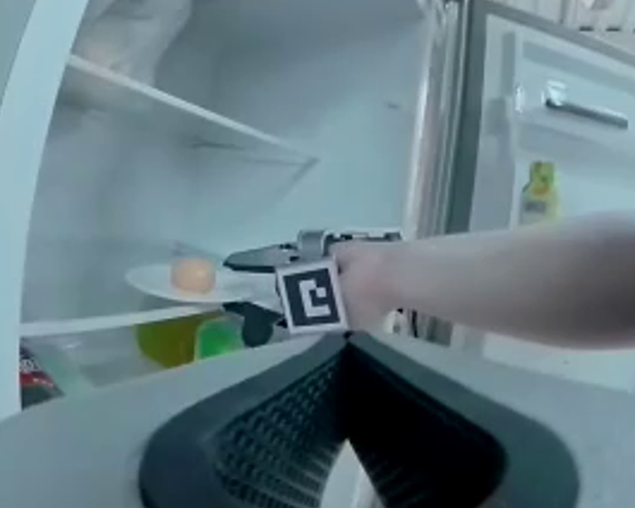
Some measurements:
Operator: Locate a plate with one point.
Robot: (161, 283)
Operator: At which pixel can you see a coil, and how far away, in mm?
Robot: not visible
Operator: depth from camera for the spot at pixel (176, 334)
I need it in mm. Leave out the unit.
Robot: 542
